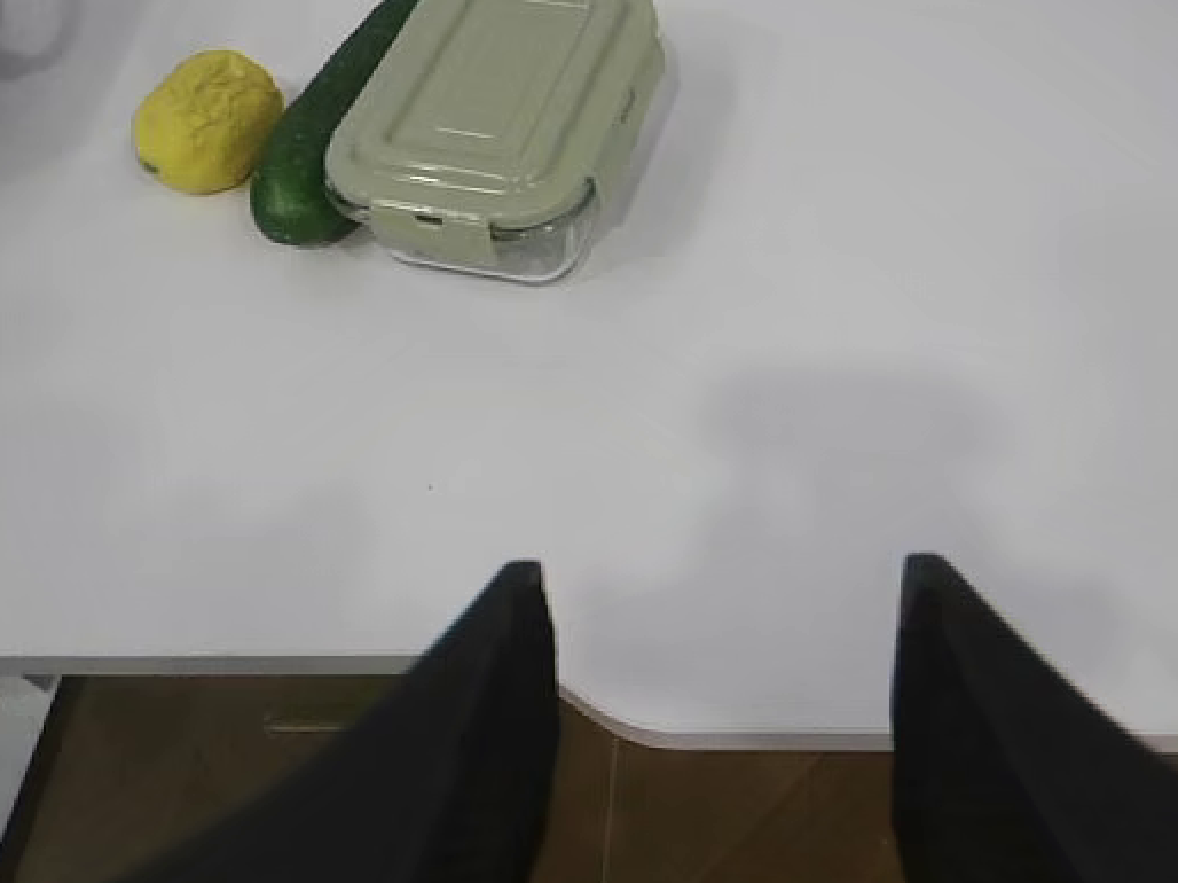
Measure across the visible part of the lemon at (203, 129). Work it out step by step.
Actual size ≈ 6.4 cm
Edges: (158, 175), (263, 70)
Size in the image = √((263 - 158)² + (175 - 70)²) = 148 px
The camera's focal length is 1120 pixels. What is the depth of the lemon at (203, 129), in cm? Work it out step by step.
Distance = focal length × actual size / size in the image = 1120 × 6.4 / 148 = 48.4 cm
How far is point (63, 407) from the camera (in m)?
0.427
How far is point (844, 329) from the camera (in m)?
0.432
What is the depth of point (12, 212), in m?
0.488
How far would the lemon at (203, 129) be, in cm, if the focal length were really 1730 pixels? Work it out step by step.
Distance = focal length × actual size / size in the image = 1730 × 6.4 / 148 = 74.8 cm
